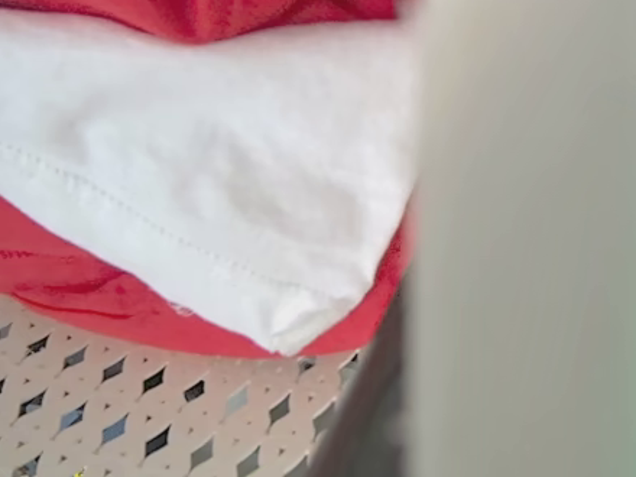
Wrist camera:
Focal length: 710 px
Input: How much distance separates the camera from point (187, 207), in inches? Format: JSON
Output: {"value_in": 6.9}
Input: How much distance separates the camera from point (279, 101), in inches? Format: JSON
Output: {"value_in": 6.6}
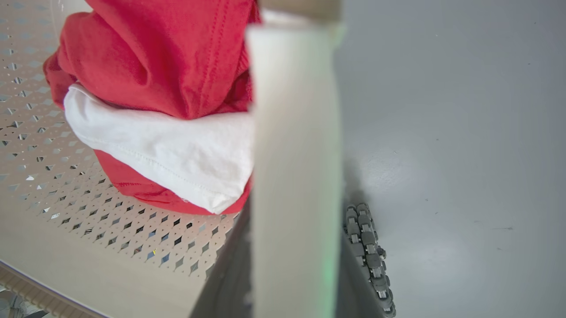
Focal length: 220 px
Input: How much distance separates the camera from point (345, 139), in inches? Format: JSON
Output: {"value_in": 17.0}
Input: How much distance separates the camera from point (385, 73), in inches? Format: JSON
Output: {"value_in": 15.1}
